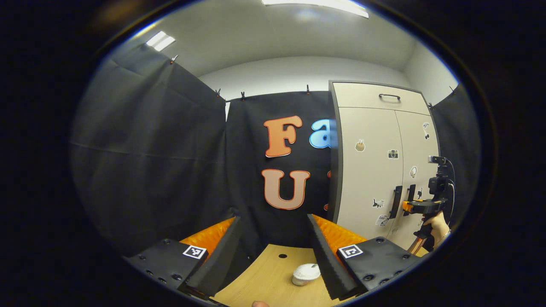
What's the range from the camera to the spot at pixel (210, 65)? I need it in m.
2.04 m
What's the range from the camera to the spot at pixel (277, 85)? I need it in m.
1.74 m
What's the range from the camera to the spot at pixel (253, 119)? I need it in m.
1.13 m
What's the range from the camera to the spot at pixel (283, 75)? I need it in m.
1.75 m
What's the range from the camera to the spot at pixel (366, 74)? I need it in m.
1.37 m
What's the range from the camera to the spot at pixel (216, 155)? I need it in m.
0.95 m
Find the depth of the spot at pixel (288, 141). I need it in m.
1.01 m
